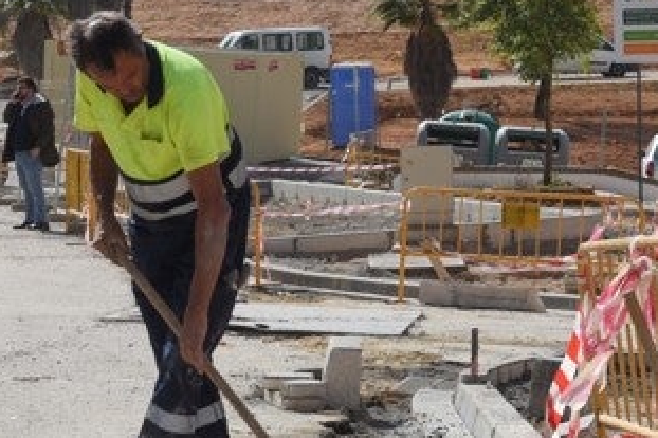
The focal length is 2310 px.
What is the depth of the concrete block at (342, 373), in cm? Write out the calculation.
Edges: (342, 336), (342, 410)
Physical size ≈ 36.3 cm
Size in pixels = 410 - 336 = 74 px
Distance = focal length × physical size / size in pixels = 2310 × 36.3 / 74 = 1133.1 cm
